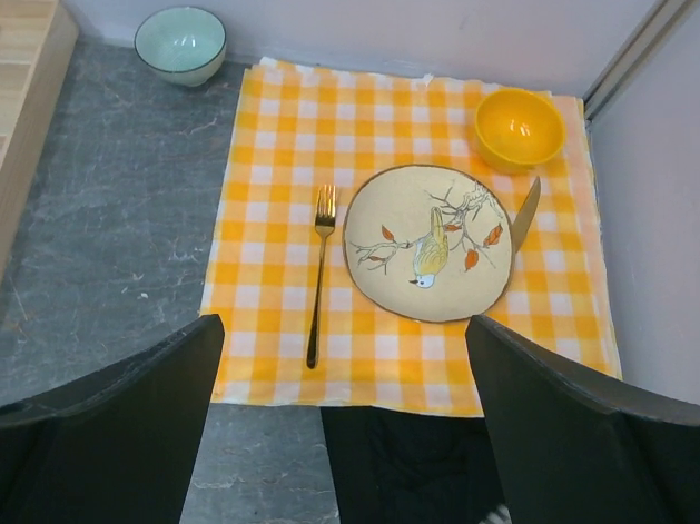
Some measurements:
the plate located at column 427, row 240 observed depth: 0.506 m
the spot at column 545, row 193 observed depth: 0.549 m
the spot at column 376, row 209 observed depth: 0.512 m
